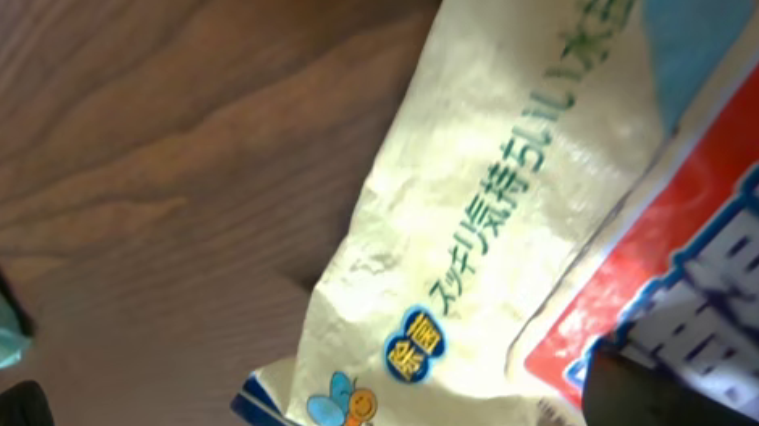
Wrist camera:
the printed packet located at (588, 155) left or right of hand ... right
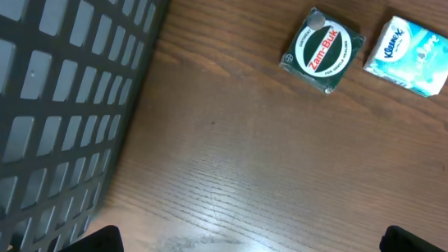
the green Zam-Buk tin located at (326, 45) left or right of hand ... right
